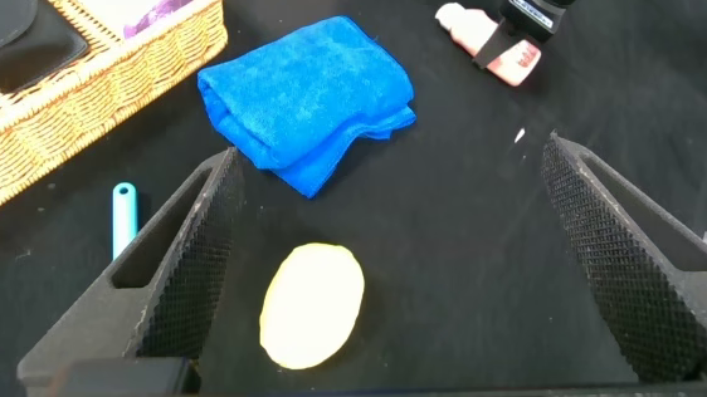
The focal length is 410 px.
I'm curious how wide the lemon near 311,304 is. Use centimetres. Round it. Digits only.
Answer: 6
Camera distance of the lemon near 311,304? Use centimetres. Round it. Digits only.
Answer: 25
